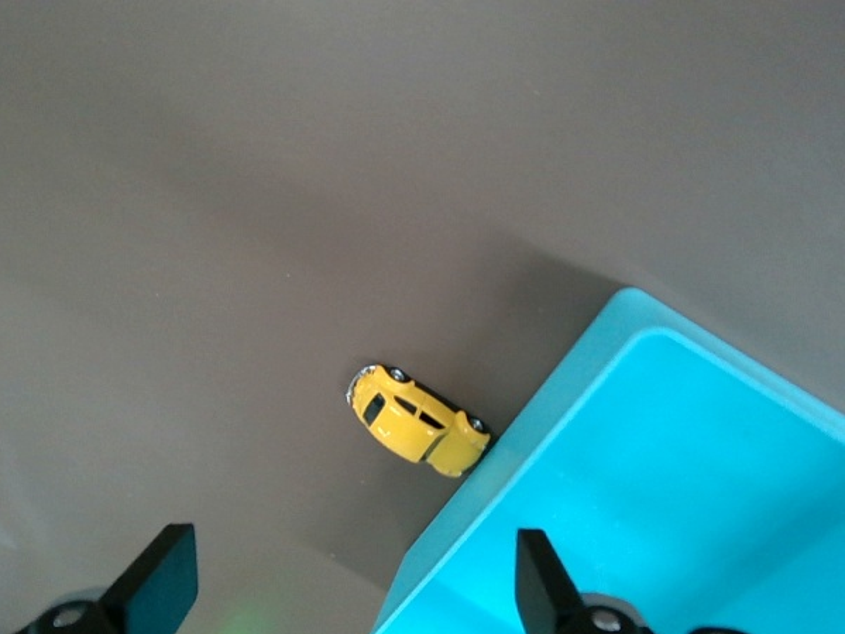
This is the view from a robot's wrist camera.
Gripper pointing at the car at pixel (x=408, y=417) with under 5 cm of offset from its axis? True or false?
True
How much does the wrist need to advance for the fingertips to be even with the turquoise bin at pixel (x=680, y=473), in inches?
8.5
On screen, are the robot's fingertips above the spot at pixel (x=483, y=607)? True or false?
True
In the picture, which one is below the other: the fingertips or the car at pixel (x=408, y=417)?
The fingertips
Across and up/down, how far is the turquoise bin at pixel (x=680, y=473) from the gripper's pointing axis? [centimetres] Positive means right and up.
21.6, -6.1
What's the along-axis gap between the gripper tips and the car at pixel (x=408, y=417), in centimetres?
21.8
